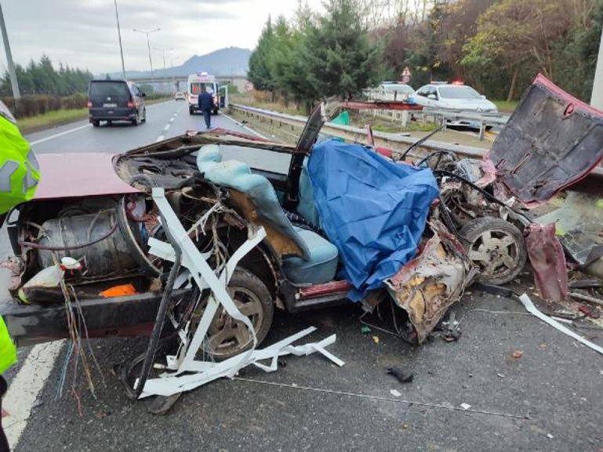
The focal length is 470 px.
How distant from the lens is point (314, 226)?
12.7ft

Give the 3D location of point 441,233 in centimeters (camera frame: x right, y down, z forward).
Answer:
(115, 6, 383)

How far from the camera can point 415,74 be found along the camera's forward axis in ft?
130

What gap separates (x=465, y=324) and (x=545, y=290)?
1046 mm

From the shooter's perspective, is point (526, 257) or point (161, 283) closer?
point (161, 283)

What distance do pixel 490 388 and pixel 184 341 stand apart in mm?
1912

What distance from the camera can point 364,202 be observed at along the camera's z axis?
349 cm

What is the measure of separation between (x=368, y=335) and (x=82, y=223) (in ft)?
6.95

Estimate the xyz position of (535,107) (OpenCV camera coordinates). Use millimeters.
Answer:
(2475, -1254, 4935)

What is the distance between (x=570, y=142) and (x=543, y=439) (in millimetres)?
3059

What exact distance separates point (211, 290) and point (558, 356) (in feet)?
8.06

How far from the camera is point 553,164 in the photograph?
15.0 feet

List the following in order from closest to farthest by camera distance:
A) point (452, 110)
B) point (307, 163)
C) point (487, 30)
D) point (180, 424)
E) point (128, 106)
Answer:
point (180, 424) → point (307, 163) → point (452, 110) → point (128, 106) → point (487, 30)

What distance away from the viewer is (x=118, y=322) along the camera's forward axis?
2.63 metres

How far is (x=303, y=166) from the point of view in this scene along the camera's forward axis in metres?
4.09

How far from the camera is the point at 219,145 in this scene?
3.79 m

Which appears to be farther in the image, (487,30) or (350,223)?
(487,30)

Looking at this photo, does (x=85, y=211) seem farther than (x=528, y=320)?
No

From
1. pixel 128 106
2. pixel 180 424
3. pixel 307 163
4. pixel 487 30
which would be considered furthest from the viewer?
pixel 487 30

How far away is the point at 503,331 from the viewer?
360 cm

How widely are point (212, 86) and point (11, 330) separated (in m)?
35.6

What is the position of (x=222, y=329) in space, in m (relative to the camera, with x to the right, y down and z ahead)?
(-0.52, 0.68, 3.07)

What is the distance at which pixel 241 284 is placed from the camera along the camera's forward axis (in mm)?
2989
